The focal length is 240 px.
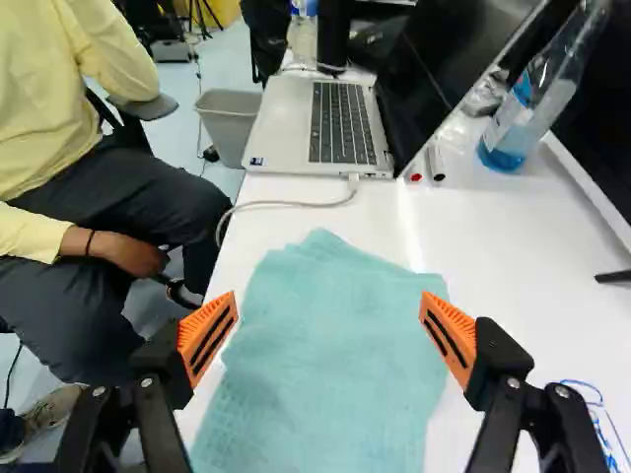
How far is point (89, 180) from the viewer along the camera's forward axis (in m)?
0.50

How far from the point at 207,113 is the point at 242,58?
1871 millimetres

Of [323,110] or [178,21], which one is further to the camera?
[178,21]

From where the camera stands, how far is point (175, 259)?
108.0cm

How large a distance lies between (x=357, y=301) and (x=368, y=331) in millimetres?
30

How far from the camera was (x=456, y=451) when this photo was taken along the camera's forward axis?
0.18 meters

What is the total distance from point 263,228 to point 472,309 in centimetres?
24.9

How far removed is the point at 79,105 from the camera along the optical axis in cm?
51.5

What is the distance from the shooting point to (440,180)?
1.167 feet

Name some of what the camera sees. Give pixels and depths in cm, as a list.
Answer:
- open laptop [320, 122]: 41.0 cm
- green towel [330, 366]: 17.9 cm
- bottle [537, 99]: 30.2 cm
- white table [493, 247]: 29.3 cm
- seated person [90, 237]: 46.8 cm

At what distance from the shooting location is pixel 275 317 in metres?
0.20

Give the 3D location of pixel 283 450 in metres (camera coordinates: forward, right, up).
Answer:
(0.153, -0.027, -0.135)

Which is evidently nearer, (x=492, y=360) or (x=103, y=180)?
(x=492, y=360)

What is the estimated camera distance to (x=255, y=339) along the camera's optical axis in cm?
19.3

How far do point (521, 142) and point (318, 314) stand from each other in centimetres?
38.8

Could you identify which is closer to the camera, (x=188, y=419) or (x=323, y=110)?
(x=188, y=419)

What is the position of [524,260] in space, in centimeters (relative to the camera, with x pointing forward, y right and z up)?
(28.4, 24.3, -1.9)

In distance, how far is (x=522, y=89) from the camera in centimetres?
31.3
